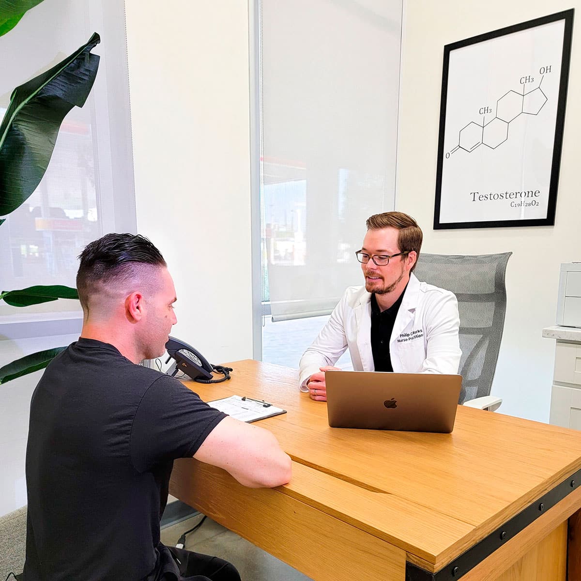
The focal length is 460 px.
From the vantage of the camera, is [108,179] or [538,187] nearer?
[108,179]

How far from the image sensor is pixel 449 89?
10.4 ft

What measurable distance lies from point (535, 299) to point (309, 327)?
141cm

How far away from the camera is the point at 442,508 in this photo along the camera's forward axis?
0.85 m

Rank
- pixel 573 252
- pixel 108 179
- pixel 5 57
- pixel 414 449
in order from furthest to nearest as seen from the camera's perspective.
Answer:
pixel 573 252 → pixel 108 179 → pixel 5 57 → pixel 414 449

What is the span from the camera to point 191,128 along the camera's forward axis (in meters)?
2.38

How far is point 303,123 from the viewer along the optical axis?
2.88 m

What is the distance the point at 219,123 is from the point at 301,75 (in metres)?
0.71

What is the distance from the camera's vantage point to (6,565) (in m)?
1.24

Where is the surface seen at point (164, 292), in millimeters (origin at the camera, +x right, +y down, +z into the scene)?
(-290, 5, 1071)

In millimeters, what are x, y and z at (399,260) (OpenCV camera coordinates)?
(431, -118, 1841)

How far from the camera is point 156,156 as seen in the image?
2254 millimetres

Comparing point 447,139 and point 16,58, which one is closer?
point 16,58

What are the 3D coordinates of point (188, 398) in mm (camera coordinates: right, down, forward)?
(-201, 212, 910)

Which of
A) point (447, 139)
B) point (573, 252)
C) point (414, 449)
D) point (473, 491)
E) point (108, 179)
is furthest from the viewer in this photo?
point (447, 139)

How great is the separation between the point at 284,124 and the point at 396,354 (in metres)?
1.64

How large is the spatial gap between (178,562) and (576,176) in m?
2.76

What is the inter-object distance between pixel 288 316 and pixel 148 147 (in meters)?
1.27

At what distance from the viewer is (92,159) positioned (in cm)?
202

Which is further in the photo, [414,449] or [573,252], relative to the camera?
[573,252]

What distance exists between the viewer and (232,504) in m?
1.08

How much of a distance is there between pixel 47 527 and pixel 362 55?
3298mm

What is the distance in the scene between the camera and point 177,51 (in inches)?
90.0
